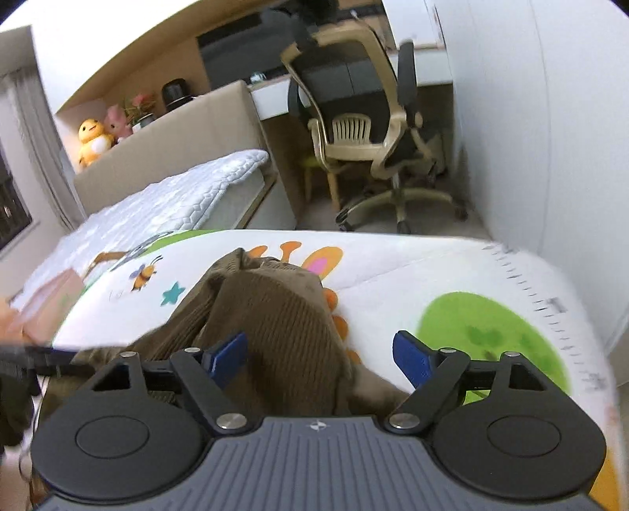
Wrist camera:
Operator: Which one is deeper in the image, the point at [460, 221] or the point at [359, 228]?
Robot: the point at [359, 228]
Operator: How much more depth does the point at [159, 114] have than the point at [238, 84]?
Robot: 44.9 centimetres
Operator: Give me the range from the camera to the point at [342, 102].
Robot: 108.0 centimetres
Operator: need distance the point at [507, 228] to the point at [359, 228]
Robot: 68.4 centimetres
